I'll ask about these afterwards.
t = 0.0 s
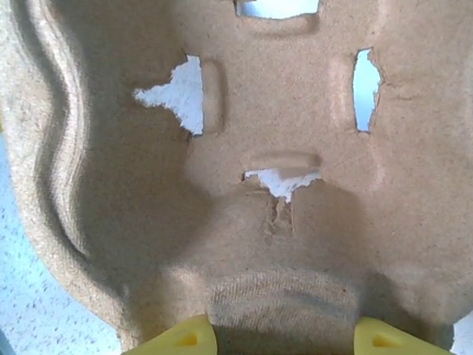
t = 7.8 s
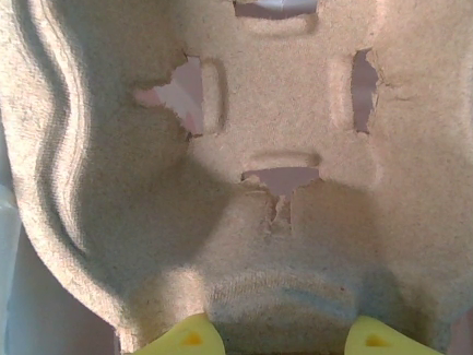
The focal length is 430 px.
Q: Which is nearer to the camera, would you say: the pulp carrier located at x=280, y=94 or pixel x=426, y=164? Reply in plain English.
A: Looking at the pulp carrier located at x=280, y=94 and pixel x=426, y=164, the camera sits closer to pixel x=426, y=164.
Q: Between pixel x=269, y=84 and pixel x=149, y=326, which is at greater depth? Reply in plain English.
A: Depth comparison of pixel x=269, y=84 and pixel x=149, y=326: the farther is pixel x=269, y=84.
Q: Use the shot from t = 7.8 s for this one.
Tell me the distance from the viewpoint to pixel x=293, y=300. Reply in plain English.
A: From the lens, pixel x=293, y=300 is about 0.084 m away.
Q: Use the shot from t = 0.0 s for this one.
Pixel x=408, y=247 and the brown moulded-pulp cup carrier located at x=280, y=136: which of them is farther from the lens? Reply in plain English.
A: Of the pair pixel x=408, y=247 and the brown moulded-pulp cup carrier located at x=280, y=136, the one farther out is the brown moulded-pulp cup carrier located at x=280, y=136.
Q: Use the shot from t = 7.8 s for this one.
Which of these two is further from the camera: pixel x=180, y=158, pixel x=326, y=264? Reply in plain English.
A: Of pixel x=180, y=158 and pixel x=326, y=264, the more distant from the viewpoint is pixel x=180, y=158.
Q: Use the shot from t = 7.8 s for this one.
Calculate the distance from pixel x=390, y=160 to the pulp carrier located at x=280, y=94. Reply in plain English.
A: The Euclidean distance from pixel x=390, y=160 to the pulp carrier located at x=280, y=94 measures 0.035 m.
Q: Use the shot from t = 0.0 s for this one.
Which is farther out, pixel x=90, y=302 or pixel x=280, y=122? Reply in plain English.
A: Looking at pixel x=90, y=302 and pixel x=280, y=122, the one further back is pixel x=280, y=122.
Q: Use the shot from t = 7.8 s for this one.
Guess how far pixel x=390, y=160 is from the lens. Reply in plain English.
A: The z-distance from the camera to pixel x=390, y=160 is 0.106 m.
